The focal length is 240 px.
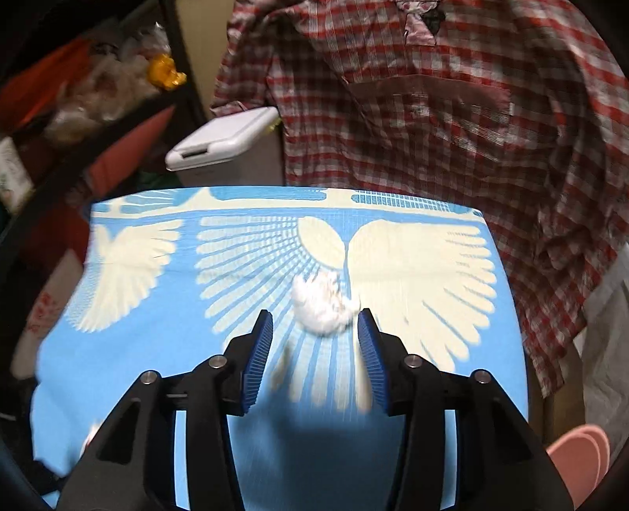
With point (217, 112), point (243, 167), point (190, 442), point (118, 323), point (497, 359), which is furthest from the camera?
point (217, 112)

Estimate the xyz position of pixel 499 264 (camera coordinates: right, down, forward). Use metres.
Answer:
(0.159, 0.005, 0.163)

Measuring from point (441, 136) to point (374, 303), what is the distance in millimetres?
342

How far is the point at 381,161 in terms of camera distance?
494 mm

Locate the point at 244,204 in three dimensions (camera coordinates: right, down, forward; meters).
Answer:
(-0.068, -0.052, 0.224)

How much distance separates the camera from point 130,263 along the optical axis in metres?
0.212

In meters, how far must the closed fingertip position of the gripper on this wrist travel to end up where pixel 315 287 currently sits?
0.028

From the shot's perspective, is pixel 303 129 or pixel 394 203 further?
pixel 303 129

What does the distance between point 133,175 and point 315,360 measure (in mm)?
551

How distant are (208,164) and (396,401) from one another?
0.413 metres

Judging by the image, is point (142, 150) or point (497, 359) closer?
point (497, 359)

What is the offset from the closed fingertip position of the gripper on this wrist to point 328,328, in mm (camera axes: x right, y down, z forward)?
(8, 9, 22)

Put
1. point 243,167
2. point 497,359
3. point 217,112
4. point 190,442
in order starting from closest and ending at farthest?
point 190,442, point 497,359, point 243,167, point 217,112

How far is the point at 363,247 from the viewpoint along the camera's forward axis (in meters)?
0.191

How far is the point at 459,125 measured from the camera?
0.964ft

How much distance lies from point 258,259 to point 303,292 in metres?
0.065

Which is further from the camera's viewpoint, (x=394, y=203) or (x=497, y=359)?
(x=394, y=203)

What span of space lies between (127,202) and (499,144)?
1.757 ft

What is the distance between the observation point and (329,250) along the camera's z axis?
19.3cm

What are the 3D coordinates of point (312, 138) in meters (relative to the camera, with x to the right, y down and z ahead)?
(-0.004, -0.276, 0.508)

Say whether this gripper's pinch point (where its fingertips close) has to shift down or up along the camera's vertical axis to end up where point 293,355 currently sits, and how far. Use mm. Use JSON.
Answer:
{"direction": "down", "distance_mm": 28}

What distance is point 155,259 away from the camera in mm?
210

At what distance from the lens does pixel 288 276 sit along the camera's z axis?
0.610ft

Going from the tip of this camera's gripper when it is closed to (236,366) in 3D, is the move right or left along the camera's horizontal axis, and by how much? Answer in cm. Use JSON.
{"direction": "left", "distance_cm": 2.9}

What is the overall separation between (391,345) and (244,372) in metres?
0.058

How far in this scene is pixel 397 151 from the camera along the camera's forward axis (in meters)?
0.443

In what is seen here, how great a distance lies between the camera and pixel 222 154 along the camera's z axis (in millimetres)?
351
